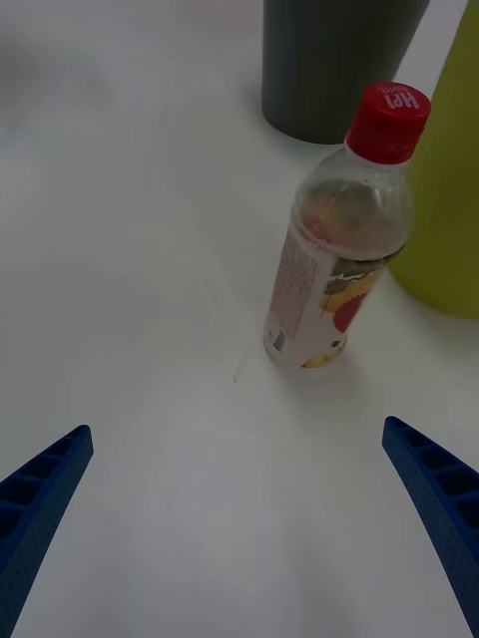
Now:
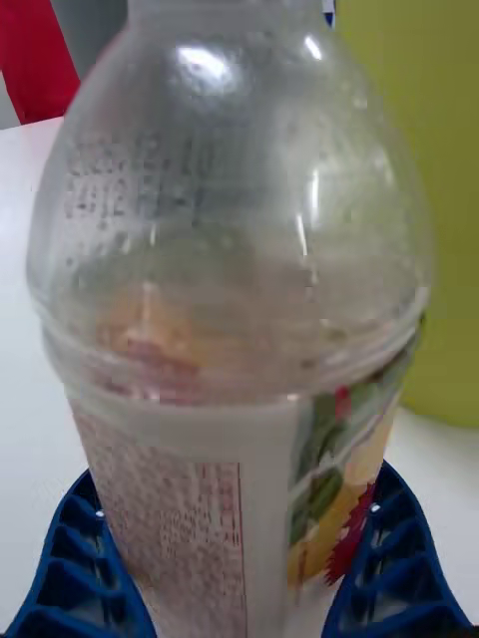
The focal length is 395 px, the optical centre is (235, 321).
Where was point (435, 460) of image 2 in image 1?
[407, 313]
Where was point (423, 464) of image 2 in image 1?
[400, 313]
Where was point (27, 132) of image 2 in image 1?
out of view
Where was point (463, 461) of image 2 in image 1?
[422, 318]
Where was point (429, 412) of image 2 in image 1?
[416, 291]
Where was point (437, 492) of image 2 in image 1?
[401, 326]
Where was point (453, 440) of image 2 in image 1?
[422, 308]
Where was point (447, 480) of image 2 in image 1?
[408, 323]
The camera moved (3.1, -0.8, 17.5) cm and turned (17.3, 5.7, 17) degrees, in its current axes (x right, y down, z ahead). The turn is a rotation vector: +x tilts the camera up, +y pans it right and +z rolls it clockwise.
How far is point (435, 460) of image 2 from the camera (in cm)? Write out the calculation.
Match in image 1: (407, 313)
Lens distortion: small
With the camera's turn undone = (407, 313) rotated by (-17.3, -5.7, -17) degrees = (373, 387)
Parallax in y = 387 − 460 = -73 px
Pixels from centre = 387 − 321 = 66 px
Depth = (focal length × move down − pixels from centre × move ahead) ÷ parallax = (395 × (-0.8) − 66 × 17.5) ÷ (-73) = (-316 − 1155) ÷ (-73) = -1471 ÷ (-73) = 20.2 cm
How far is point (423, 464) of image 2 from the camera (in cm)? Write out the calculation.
Match in image 1: (400, 313)
Lens distortion: small
With the camera's turn undone = (400, 313) rotated by (-17.3, -5.7, -17) degrees = (367, 389)
Parallax in y = 389 − 464 = -75 px
Pixels from centre = 389 − 321 = 68 px
Depth = (focal length × move down − pixels from centre × move ahead) ÷ parallax = (395 × (-0.8) − 68 × 17.5) ÷ (-75) = (-316 − 1190) ÷ (-75) = -1506 ÷ (-75) = 20.1 cm
